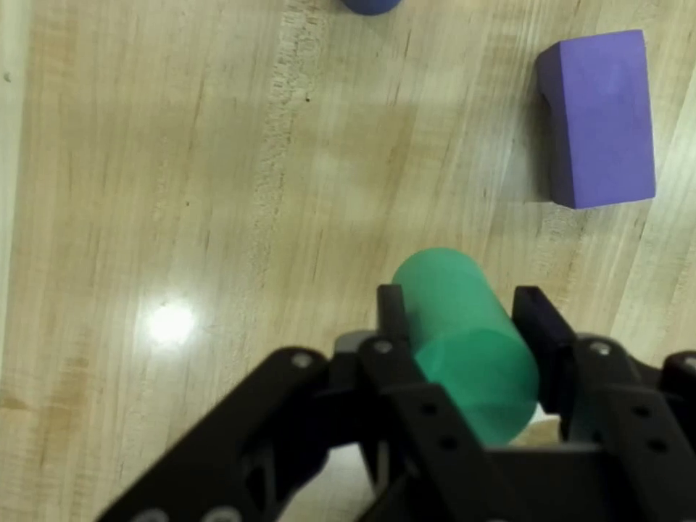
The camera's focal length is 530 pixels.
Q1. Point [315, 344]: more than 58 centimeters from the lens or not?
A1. no

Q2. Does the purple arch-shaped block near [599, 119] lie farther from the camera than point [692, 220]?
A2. no

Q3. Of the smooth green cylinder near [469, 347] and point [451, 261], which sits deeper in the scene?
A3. point [451, 261]

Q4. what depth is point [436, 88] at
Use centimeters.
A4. 28.2

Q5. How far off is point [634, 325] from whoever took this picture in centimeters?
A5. 29.3

